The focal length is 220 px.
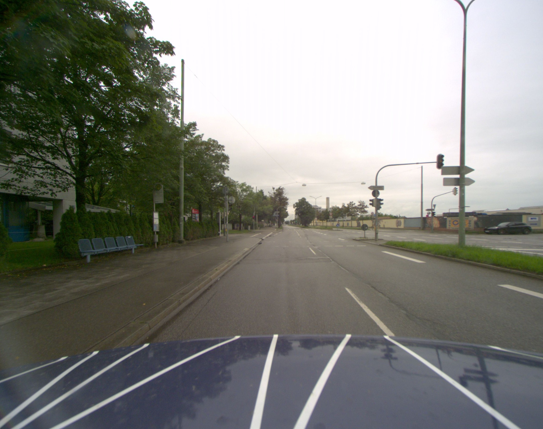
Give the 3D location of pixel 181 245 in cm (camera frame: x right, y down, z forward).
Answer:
(-597, 206, 1432)

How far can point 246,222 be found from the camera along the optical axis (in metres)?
55.8

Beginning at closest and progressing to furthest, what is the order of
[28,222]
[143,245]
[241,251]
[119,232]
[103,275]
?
[103,275] → [119,232] → [143,245] → [241,251] → [28,222]

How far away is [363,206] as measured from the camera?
4962cm

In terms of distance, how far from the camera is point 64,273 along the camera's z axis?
21.2 feet

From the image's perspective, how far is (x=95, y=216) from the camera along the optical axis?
27.2 ft

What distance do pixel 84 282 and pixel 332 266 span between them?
7.52 m

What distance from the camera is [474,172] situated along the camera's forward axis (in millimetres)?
8365

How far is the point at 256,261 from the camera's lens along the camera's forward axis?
9.57 m

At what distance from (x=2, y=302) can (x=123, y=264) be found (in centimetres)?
381

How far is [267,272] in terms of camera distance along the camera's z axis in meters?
7.32

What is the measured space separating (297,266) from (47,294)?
6.83 metres

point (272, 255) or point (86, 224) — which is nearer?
point (86, 224)

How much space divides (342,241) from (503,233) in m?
25.2

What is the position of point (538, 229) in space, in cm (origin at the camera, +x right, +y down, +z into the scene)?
(3751, 205, 2924)

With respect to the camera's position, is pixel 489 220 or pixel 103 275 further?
pixel 489 220

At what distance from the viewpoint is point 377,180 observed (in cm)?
1607

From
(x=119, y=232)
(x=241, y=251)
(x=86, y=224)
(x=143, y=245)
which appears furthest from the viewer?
(x=241, y=251)

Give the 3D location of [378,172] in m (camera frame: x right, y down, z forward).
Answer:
(8.01, -3.10, 16.04)

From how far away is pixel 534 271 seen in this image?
5.15 meters

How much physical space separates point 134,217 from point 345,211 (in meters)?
56.7

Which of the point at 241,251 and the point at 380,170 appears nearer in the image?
the point at 241,251

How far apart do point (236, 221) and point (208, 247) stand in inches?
1656
